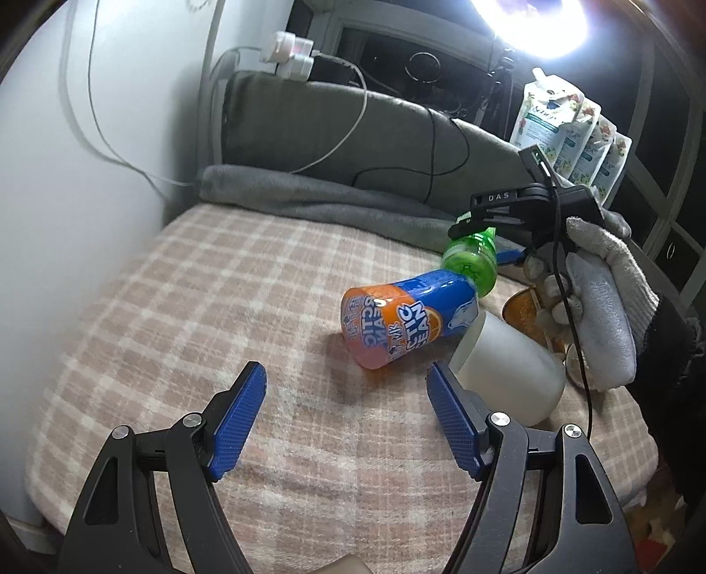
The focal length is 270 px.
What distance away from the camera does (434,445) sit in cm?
17.7

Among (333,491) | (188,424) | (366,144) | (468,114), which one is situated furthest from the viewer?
(468,114)

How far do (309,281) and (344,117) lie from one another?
9.49 inches

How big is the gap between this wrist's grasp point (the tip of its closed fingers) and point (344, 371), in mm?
86

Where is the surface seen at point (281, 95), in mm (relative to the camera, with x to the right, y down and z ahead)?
(-96, -288, 309)

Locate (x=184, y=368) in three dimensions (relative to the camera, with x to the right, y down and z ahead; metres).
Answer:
(-0.125, 0.057, 0.175)

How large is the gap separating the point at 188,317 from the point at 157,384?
0.071 metres

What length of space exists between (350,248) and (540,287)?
0.761ft

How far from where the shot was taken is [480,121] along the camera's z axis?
38.0 cm

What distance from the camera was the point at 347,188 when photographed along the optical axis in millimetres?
373

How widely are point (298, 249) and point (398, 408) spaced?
214 mm

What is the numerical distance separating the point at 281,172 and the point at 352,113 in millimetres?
134

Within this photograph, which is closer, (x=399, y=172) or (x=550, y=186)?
(x=550, y=186)

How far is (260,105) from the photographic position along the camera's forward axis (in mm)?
319

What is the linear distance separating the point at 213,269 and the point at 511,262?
0.345 metres

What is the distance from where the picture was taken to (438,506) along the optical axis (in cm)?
13.9

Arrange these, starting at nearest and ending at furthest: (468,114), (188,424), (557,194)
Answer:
(188,424)
(557,194)
(468,114)

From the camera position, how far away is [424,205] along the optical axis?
15.45 inches

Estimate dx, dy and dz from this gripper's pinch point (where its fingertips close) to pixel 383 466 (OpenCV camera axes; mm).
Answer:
(25, 84, 28)

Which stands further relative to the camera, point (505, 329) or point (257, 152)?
point (257, 152)

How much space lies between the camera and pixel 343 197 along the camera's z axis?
372mm

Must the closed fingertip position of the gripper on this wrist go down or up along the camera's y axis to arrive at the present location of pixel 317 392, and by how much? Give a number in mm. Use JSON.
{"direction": "down", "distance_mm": 39}

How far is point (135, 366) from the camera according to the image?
16.0 centimetres

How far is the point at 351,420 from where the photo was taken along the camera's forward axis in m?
0.182

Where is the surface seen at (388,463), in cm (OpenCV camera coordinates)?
(2.8, 11.8, 16.1)

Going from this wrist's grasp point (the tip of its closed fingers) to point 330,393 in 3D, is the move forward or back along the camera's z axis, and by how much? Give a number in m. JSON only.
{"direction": "forward", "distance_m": 0.064}

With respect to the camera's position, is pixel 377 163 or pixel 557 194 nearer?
pixel 557 194
